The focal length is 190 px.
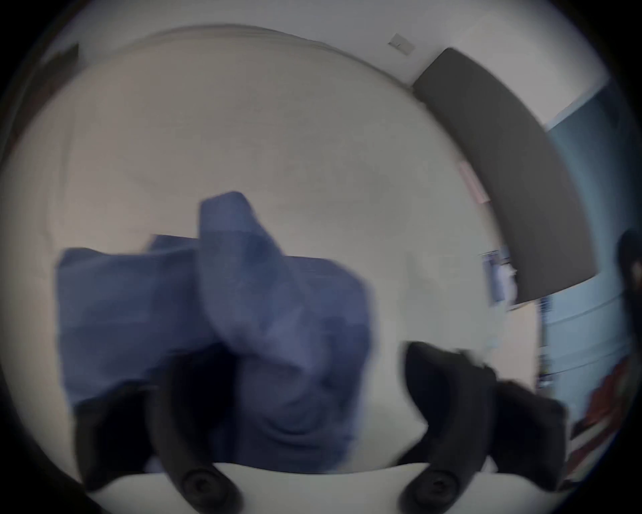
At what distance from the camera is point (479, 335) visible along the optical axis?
29.4cm

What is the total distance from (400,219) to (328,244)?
130mm

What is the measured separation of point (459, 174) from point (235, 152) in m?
0.715

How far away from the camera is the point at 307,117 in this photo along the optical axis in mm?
235

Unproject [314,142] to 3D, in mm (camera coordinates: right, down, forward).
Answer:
(-9, -153, 221)

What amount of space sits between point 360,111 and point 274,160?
11.05 inches

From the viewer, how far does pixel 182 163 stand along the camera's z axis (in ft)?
0.452

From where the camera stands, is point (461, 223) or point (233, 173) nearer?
point (233, 173)

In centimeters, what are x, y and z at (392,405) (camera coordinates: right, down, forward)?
(8.0, 16.7, 16.3)

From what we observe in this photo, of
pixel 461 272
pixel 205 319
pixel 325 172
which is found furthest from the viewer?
pixel 461 272

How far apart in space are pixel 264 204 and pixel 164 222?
0.090 m

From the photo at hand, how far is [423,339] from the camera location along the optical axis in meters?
0.208

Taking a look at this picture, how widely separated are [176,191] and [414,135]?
0.565 m

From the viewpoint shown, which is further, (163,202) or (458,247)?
(458,247)

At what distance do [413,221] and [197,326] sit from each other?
0.950 feet

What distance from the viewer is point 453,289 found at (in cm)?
27.5

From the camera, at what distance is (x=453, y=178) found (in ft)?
1.520

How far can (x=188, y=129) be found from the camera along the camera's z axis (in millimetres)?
149

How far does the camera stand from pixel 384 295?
0.644ft

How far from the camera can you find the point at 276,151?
0.189 metres

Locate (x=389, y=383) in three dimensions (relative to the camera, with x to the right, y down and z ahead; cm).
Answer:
(7.4, 13.7, 16.9)

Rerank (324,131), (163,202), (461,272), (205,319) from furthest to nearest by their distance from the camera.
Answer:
(461,272) > (324,131) > (163,202) > (205,319)

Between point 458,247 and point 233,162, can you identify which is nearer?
point 233,162
